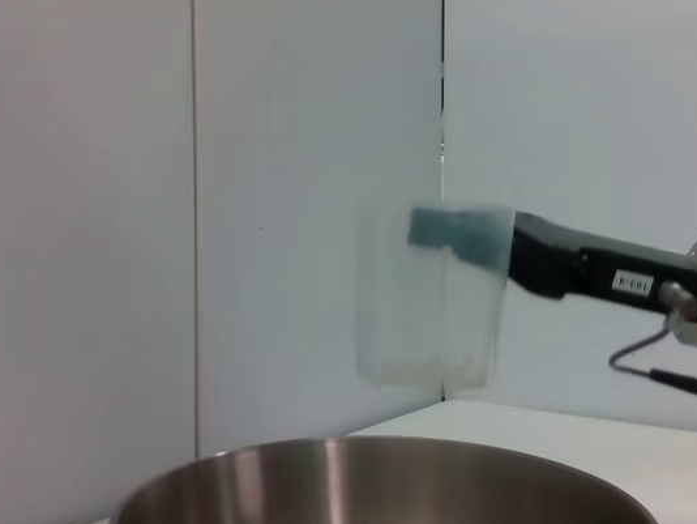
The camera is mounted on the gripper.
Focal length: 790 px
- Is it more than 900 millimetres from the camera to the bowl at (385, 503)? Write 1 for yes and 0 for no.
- 0
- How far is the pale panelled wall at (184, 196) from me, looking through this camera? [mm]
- Seen from the camera, the pale panelled wall at (184, 196) lies at a depth of 631 millimetres.
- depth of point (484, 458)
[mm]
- Relative to the camera, point (484, 458) sits at a depth of 412 millimetres.
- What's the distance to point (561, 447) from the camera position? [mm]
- Point (561, 447) lies at roughly 759 millimetres from the camera.
